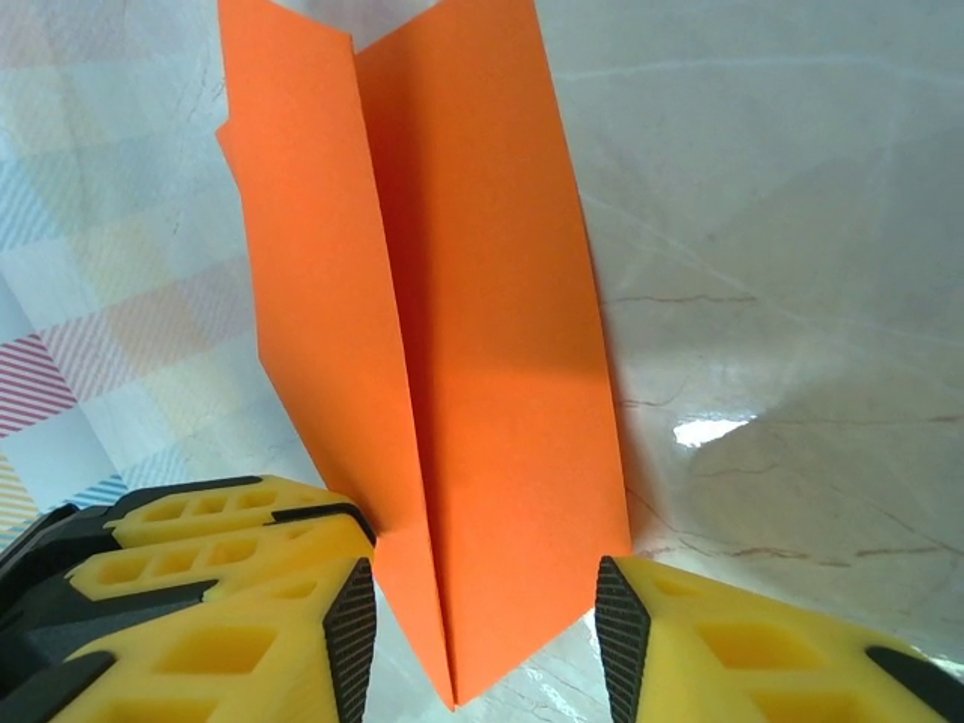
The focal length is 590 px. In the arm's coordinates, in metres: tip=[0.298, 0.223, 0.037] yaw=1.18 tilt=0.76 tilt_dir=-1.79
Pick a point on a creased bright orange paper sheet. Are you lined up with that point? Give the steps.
Creased bright orange paper sheet: at (430, 330)
Going straight down, the gripper lands at: (576, 501)
Gap right in the image ~ -0.036 m
Gap up in the image ~ 0.023 m
Image right, in the arm's axes = (cos(yaw), sin(yaw)) = (cos(1.18), sin(1.18)) = (0.381, 0.925)
Image up, in the arm's axes = (-sin(yaw), cos(yaw)) = (-0.925, 0.381)
Move = gap right * image right + gap up * image up = -0.036 * (0.381, 0.925) + 0.023 * (-0.925, 0.381) = (-0.035, -0.025) m
New position = tip + move = (0.298, 0.223) + (-0.035, -0.025) = (0.263, 0.198) m
Distance to move = sqrt((-0.035)**2 + (-0.025)**2) = 0.043 m
Lined up (within 0.02 m)? 0.043 >= 0.02, so no
